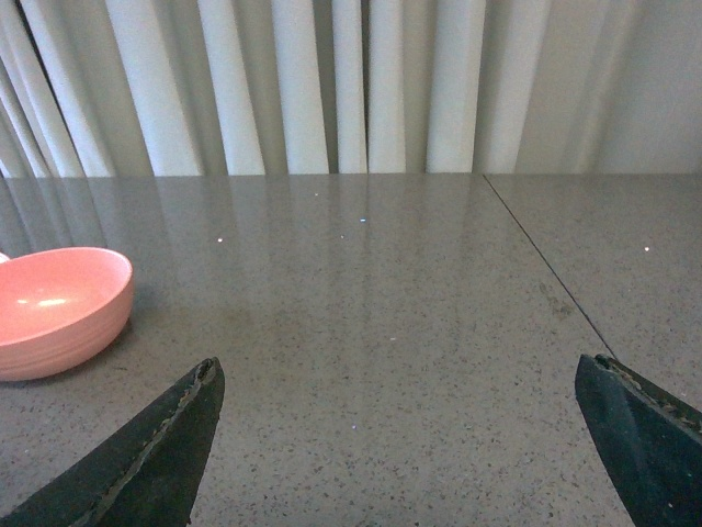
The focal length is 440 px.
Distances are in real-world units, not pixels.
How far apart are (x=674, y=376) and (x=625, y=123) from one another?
53.4cm

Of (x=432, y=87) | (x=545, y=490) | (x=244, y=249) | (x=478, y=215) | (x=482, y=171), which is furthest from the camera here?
(x=482, y=171)

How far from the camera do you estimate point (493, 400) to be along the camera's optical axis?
295 millimetres

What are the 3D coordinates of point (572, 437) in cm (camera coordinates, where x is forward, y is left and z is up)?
(26.8, -13.6, -10.4)

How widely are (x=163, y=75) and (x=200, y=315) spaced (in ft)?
1.43

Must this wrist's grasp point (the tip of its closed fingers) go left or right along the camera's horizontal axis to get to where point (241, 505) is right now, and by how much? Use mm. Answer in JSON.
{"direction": "left", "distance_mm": 67}

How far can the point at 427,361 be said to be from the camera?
0.33 metres

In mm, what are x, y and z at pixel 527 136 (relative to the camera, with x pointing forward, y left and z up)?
(703, -284, 214)

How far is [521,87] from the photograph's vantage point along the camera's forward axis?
651 mm

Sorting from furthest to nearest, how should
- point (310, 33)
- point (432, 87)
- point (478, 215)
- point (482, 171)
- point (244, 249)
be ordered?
1. point (482, 171)
2. point (432, 87)
3. point (310, 33)
4. point (478, 215)
5. point (244, 249)

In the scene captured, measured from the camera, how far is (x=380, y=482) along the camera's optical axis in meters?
0.24

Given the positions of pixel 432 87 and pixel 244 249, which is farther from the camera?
pixel 432 87

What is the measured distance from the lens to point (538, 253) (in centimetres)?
47.7

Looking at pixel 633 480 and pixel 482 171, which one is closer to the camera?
pixel 633 480

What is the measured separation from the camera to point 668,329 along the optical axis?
359 millimetres

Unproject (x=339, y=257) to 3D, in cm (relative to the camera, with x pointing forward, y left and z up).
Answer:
(47.2, 1.3, 1.2)

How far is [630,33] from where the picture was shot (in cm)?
63.2

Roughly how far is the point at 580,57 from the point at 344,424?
0.65m

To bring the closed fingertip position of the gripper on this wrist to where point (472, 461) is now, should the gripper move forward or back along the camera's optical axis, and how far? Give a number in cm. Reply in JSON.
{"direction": "forward", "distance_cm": 15.4}

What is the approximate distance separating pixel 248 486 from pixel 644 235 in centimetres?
51.1

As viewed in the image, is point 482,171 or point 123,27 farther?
point 482,171

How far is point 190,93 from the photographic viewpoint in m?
0.67

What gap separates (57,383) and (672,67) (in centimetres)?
85.7

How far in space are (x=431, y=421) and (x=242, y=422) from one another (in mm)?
122

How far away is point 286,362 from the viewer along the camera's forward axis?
0.33m

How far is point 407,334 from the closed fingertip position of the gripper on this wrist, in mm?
262

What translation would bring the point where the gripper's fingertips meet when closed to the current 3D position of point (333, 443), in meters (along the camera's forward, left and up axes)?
(0.167, 0.019, -0.084)
